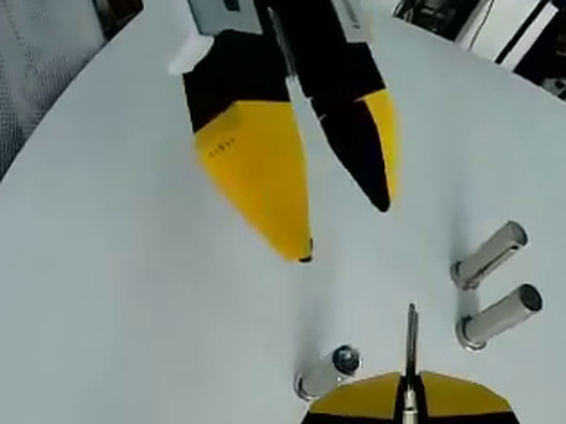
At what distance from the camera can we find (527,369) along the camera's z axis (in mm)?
222

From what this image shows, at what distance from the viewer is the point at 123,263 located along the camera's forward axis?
21.2 cm

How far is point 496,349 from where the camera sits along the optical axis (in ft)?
0.750

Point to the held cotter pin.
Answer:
(412, 369)

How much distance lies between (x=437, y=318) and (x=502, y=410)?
17.4 cm

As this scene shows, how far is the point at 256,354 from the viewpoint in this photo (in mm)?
200

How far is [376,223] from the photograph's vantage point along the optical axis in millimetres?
273

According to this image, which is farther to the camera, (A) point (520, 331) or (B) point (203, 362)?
(A) point (520, 331)

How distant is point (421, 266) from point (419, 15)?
106.93 inches

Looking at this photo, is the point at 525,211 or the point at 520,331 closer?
the point at 520,331

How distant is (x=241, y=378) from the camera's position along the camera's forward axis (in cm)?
19.0

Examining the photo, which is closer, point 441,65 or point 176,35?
point 176,35

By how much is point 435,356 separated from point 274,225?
18.0 centimetres

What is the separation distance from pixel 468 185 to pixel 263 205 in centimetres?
29.1

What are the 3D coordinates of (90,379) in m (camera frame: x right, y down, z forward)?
(-0.107, 0.085, 0.169)

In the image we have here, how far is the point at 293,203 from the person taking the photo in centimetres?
9.7

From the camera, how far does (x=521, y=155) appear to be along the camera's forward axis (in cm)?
38.8

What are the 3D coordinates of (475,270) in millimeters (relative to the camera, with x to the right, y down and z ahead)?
(133, 42, 242)
